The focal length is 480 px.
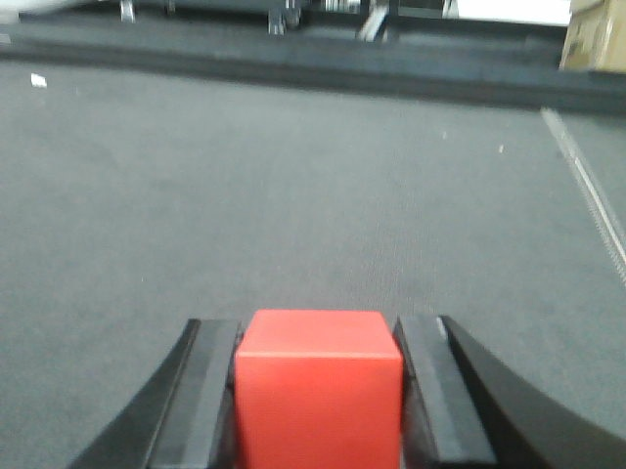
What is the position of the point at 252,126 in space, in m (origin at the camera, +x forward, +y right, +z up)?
(0.853, -0.105, 0.163)

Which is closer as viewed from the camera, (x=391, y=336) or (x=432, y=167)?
(x=391, y=336)

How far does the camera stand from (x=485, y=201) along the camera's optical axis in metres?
0.655

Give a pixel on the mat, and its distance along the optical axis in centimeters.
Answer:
(294, 176), 70.6 centimeters

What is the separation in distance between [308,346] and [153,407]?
3.2cm

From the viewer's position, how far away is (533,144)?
80.9 centimetres

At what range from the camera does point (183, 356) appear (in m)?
0.096

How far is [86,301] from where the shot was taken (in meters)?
0.473

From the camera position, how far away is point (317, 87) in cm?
102.8

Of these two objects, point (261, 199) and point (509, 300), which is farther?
point (261, 199)

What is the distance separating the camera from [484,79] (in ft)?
3.100

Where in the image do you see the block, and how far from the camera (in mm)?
(319, 385), 98 mm

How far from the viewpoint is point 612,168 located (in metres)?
0.740

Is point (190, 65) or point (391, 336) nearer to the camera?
point (391, 336)

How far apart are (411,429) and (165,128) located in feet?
2.652

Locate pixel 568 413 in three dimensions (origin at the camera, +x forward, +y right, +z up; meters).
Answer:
(0.081, 0.043, -0.033)

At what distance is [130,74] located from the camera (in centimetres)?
105.9

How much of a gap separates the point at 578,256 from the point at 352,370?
542 millimetres

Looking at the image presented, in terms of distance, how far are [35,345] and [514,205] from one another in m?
0.571

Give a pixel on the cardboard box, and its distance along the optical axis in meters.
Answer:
(593, 35), 0.894 meters
